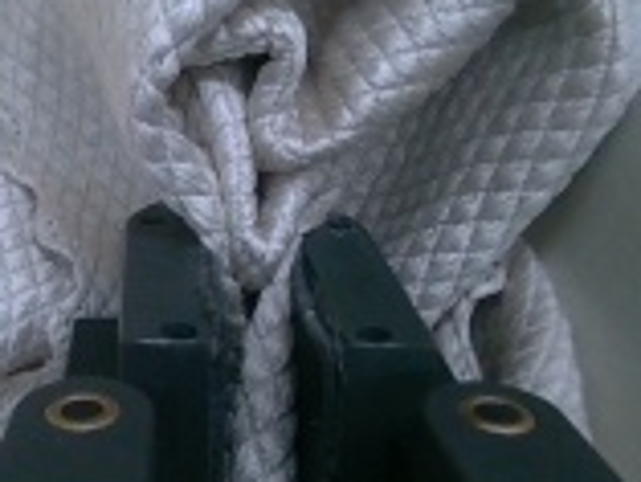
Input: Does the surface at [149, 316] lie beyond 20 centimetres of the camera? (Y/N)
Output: N.
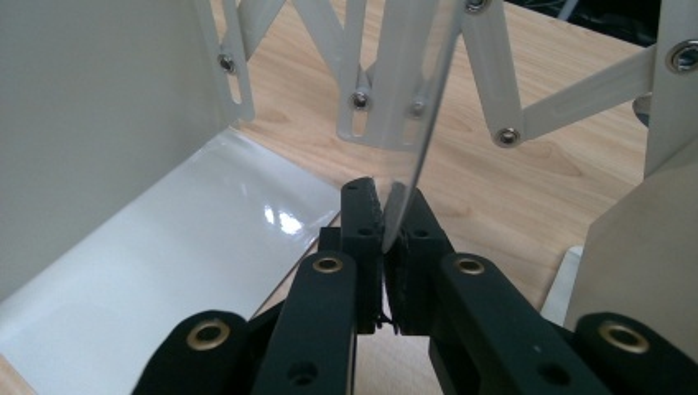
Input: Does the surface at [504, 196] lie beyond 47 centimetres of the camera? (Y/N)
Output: N.
